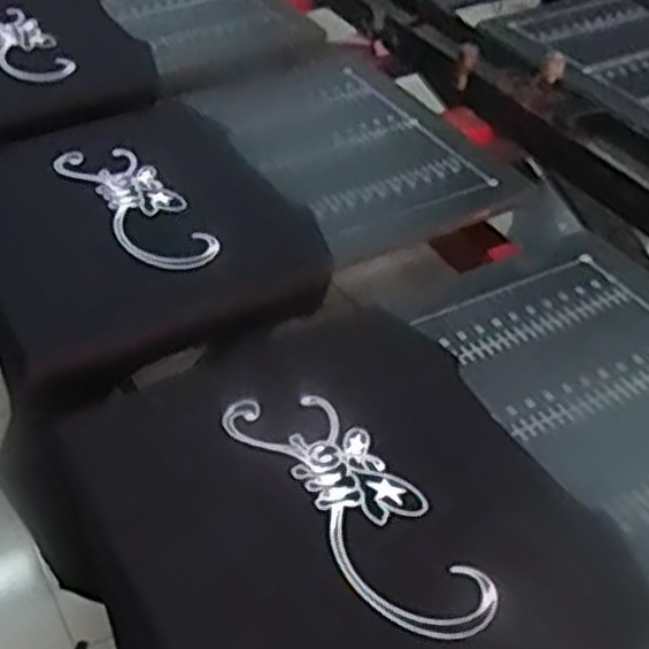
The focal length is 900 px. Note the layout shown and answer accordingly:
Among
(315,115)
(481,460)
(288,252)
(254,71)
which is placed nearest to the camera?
(481,460)

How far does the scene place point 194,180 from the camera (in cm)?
102.7

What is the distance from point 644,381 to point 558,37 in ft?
2.104

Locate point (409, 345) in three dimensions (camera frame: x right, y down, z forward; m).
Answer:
(0.075, 0.019, 0.823)

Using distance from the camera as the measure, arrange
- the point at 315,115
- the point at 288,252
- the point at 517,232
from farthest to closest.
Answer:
the point at 315,115 → the point at 517,232 → the point at 288,252

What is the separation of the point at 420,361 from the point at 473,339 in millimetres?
75

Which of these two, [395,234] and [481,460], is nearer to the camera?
[481,460]

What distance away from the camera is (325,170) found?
103.9cm

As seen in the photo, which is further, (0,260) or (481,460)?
(0,260)

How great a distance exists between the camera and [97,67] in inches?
49.41

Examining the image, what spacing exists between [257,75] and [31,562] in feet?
3.029

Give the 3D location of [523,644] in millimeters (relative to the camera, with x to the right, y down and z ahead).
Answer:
(139, 225, 636)

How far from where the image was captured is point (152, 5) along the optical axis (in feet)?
4.547

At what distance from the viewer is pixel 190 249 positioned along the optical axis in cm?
95.1

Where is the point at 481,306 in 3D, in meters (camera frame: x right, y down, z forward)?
(0.151, -0.017, 0.902)

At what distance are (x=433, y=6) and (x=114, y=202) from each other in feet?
2.172

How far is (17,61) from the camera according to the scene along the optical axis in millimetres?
1267

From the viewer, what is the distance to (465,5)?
1441mm

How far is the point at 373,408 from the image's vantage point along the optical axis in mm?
789

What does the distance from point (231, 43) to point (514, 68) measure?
40.6 cm

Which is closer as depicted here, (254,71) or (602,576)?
(602,576)

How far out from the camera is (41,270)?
4.045 ft

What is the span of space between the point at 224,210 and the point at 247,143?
12.7 cm
